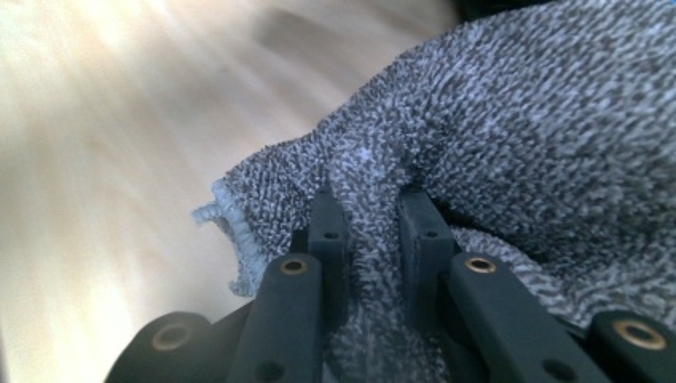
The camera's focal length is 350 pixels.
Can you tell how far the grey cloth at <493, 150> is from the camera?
3.3 in.
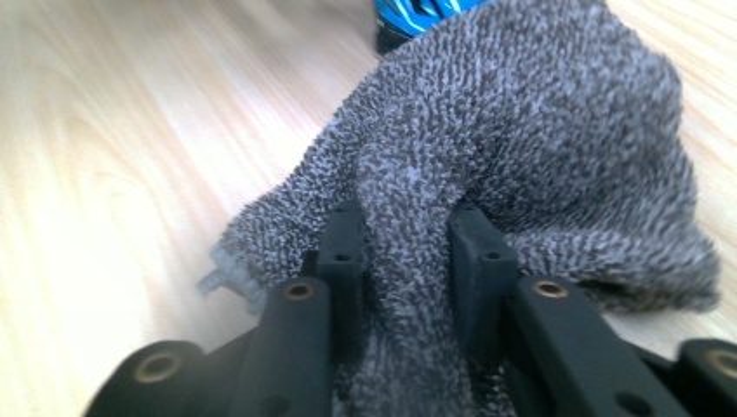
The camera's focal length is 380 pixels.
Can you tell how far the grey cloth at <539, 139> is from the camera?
3.4 in.
